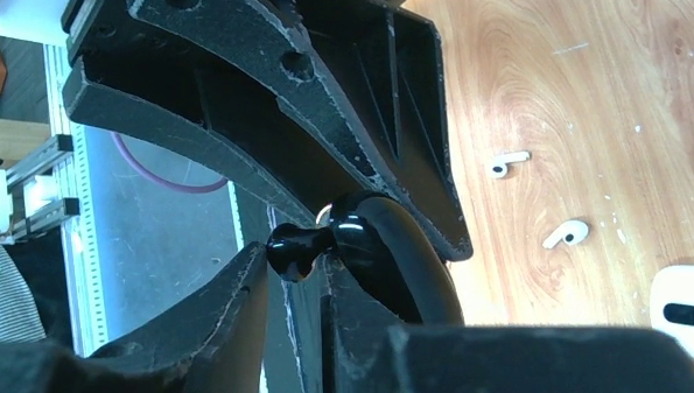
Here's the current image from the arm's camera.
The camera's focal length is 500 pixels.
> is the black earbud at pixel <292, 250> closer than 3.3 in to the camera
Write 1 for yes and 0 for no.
0
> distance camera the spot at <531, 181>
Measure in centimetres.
37.6
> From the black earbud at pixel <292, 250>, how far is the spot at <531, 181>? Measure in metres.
0.283
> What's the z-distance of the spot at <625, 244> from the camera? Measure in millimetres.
340
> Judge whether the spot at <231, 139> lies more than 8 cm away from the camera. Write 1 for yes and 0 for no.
1
